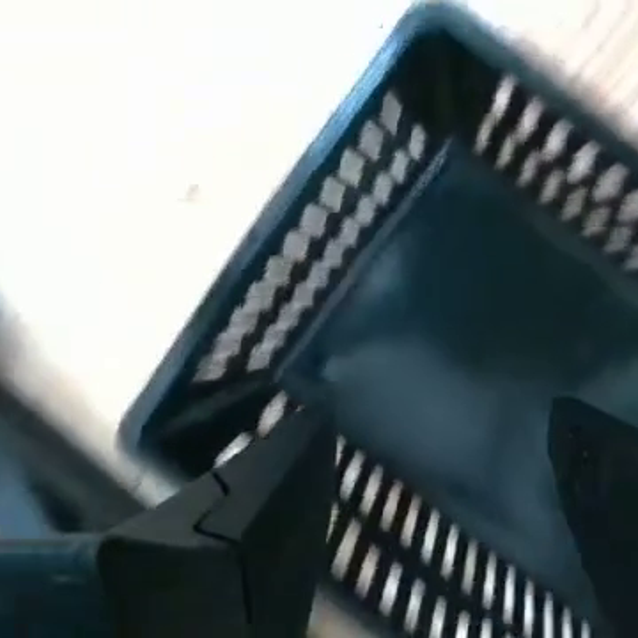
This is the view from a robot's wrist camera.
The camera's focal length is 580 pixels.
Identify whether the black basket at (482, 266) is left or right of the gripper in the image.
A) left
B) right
B) right
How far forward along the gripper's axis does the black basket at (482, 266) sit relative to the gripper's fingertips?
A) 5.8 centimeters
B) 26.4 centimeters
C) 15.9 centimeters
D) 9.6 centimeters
A) 5.8 centimeters
